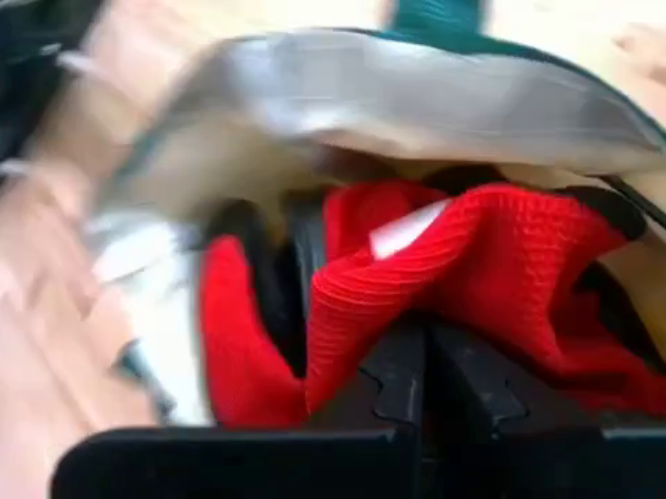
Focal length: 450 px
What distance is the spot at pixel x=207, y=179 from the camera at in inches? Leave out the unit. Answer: 5.0
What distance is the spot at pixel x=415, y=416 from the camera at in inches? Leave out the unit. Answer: 2.4
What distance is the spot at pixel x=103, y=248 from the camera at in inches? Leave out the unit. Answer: 5.4
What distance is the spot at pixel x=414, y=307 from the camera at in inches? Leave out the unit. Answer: 4.0
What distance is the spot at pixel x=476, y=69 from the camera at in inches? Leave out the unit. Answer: 3.4
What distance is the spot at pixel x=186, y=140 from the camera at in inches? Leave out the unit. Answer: 4.7
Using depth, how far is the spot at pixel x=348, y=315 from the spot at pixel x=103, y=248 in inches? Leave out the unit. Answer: 3.3
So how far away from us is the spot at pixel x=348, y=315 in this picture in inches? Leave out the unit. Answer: 3.5
